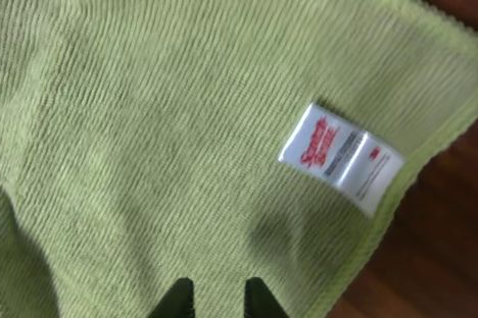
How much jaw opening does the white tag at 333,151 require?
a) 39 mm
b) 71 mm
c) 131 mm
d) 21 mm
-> d)
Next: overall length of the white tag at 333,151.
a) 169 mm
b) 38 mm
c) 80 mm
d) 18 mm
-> b)
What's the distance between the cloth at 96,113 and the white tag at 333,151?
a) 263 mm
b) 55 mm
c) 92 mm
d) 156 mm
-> c)
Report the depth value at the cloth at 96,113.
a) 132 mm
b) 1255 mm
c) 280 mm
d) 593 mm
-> a)
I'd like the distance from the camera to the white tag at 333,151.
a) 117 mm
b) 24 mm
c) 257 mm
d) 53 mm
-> a)
